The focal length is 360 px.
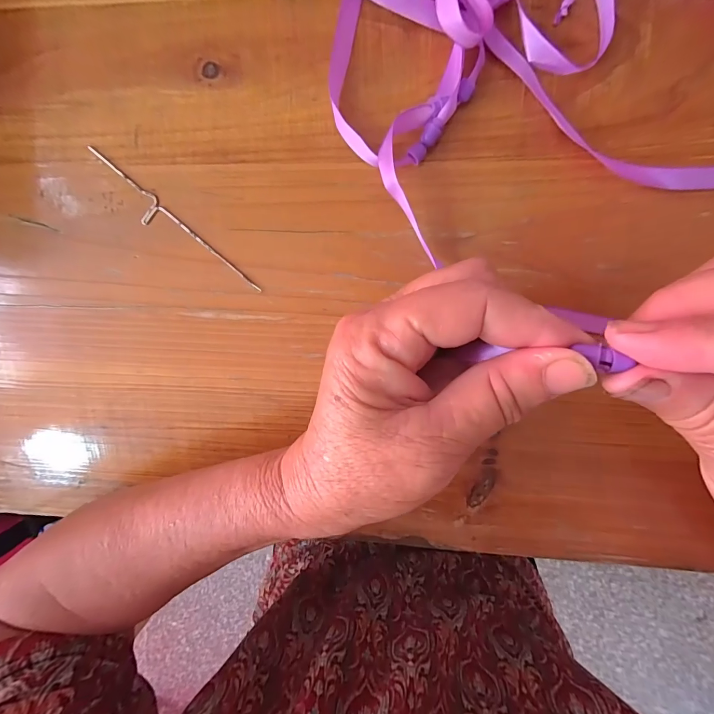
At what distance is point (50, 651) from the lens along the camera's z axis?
0.170 metres

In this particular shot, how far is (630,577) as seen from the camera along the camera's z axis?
969 millimetres

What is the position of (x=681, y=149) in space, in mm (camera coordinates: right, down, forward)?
(158, -101, 174)

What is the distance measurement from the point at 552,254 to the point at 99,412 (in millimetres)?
283

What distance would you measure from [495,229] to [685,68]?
0.112 m

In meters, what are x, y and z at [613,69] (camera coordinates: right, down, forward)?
(0.125, -0.140, 0.174)

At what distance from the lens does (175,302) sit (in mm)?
209

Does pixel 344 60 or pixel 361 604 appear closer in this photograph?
pixel 344 60

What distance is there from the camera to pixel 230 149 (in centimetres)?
19.5

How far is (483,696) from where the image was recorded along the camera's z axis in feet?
0.761

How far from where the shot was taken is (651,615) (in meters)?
0.971

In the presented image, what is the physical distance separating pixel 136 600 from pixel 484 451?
0.196m

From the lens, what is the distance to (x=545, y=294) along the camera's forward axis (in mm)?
189

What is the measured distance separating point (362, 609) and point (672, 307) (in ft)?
0.866

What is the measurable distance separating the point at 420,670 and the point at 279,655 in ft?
0.315

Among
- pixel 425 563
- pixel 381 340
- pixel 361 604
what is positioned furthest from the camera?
pixel 425 563

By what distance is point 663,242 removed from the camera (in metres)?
0.180

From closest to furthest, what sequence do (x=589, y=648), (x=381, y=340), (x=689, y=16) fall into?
(x=381, y=340)
(x=689, y=16)
(x=589, y=648)

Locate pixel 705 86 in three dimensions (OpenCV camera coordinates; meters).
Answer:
(0.167, -0.130, 0.171)

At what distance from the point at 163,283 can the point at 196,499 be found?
0.124m

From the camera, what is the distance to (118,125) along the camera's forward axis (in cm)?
19.8

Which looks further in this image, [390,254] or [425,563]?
[425,563]

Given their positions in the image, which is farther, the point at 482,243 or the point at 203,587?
the point at 203,587
